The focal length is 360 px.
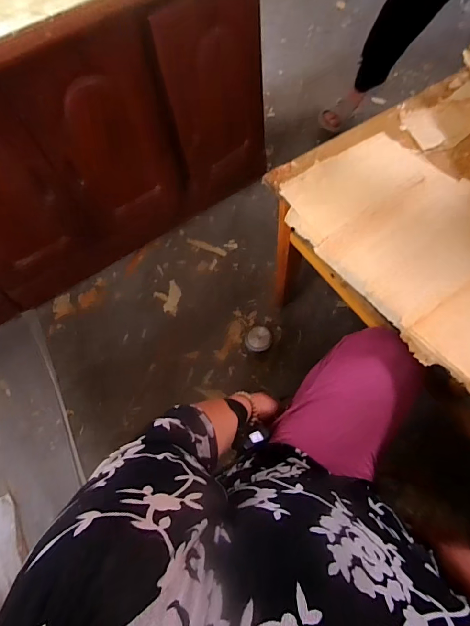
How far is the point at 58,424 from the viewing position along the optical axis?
1.016 m

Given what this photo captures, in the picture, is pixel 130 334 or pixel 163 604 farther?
pixel 130 334

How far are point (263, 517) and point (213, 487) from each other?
0.167 feet

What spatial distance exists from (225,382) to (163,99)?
0.748m

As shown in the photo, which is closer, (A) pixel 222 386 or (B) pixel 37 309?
(A) pixel 222 386

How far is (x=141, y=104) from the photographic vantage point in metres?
0.888

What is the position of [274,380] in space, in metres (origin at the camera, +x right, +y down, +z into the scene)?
(0.111, 0.192, 1.037)

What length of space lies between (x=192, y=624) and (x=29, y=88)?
3.018 feet

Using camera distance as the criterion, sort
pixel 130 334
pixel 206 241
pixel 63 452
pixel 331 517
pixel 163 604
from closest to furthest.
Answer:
pixel 163 604
pixel 331 517
pixel 63 452
pixel 130 334
pixel 206 241

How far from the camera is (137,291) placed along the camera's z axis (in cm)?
118.8

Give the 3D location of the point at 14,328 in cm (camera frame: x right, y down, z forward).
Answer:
(-68.1, 4.7, 113.3)

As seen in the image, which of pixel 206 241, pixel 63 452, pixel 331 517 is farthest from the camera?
pixel 206 241

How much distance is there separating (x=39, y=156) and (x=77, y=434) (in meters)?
0.715

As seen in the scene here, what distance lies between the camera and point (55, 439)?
0.997 m

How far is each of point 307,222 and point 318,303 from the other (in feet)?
1.480

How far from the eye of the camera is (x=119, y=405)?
3.364 ft

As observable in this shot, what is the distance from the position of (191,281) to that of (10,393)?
619mm

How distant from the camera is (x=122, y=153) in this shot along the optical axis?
97.7 centimetres

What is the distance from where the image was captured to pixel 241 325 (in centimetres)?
110.0

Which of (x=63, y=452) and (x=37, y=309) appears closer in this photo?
(x=63, y=452)

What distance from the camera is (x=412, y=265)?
1.928 feet

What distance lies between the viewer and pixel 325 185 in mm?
677

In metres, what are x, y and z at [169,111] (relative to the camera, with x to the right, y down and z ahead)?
(-0.167, -0.517, 0.923)
